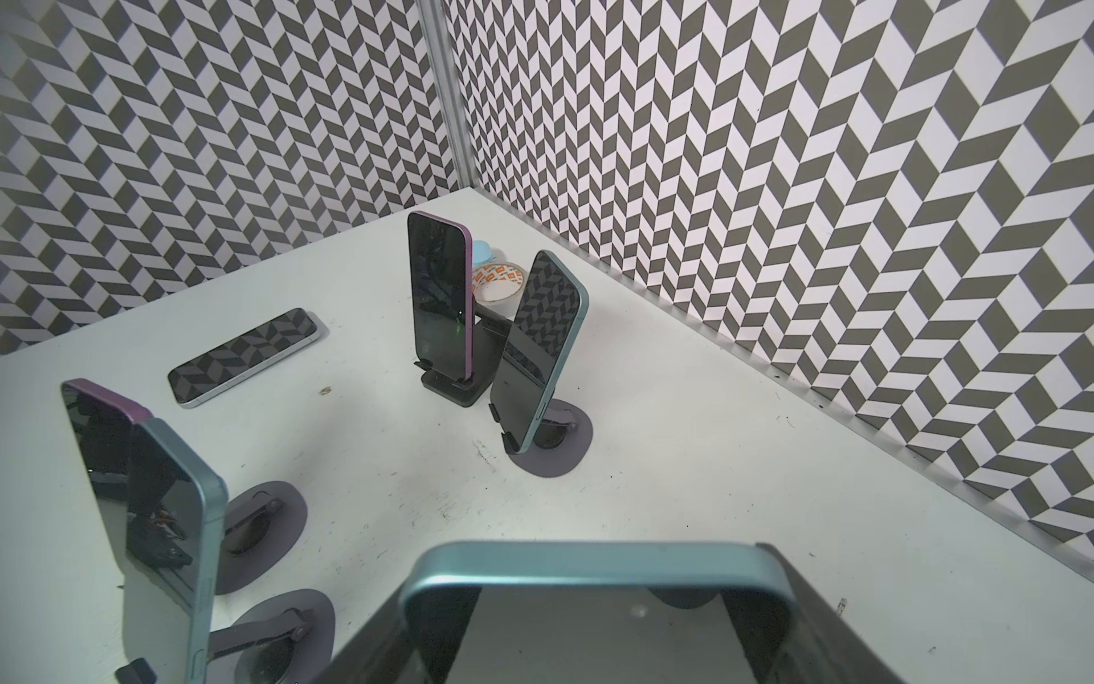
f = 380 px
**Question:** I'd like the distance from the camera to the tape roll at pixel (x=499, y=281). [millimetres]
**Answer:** ~534 mm

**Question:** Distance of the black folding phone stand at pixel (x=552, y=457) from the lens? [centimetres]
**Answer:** ~36.6 cm

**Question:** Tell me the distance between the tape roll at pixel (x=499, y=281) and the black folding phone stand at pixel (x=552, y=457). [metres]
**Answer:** ~0.268 m

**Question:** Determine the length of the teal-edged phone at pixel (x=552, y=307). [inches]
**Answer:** ~6.0 in

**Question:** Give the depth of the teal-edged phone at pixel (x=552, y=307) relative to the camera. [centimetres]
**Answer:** ~27.1 cm

